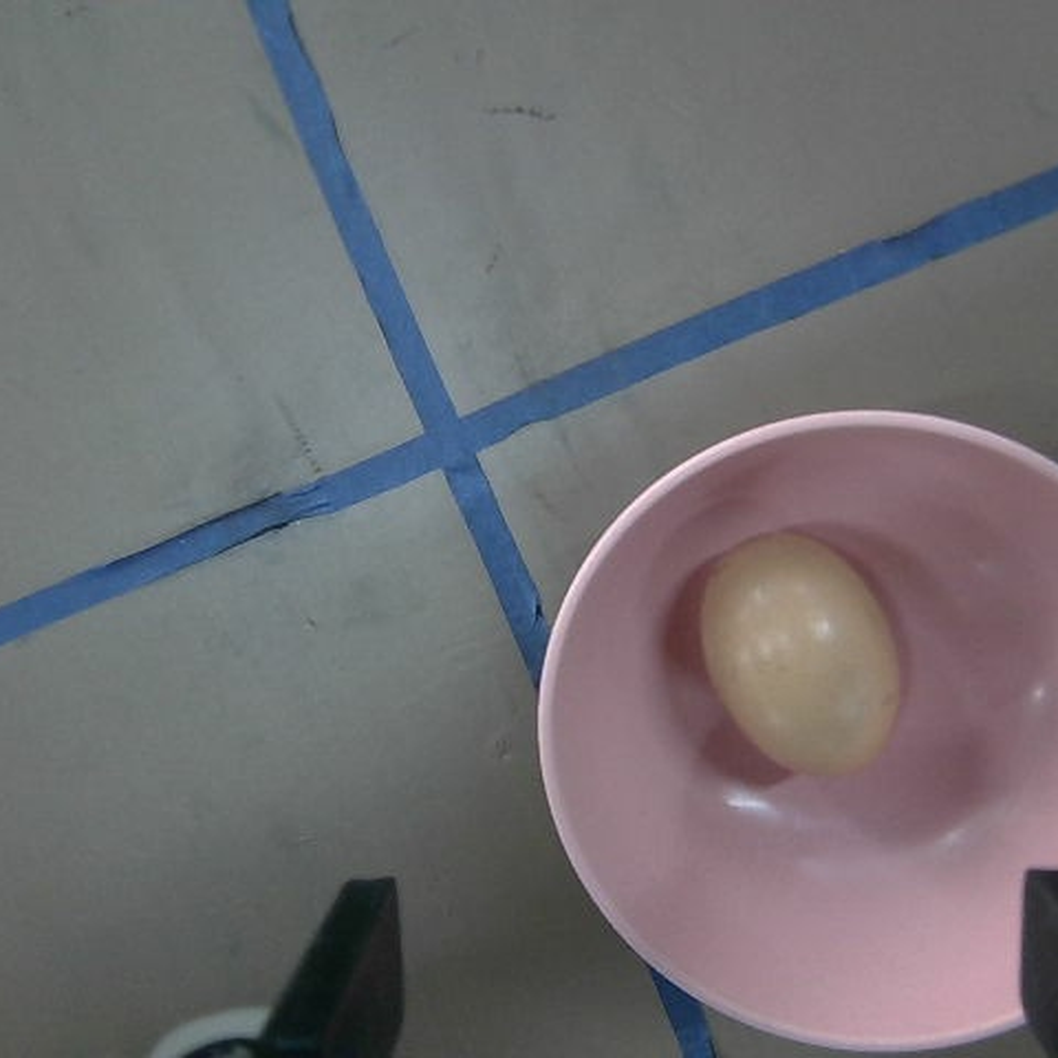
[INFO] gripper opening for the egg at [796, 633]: 1.6 inches
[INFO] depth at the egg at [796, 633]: 9.0 inches
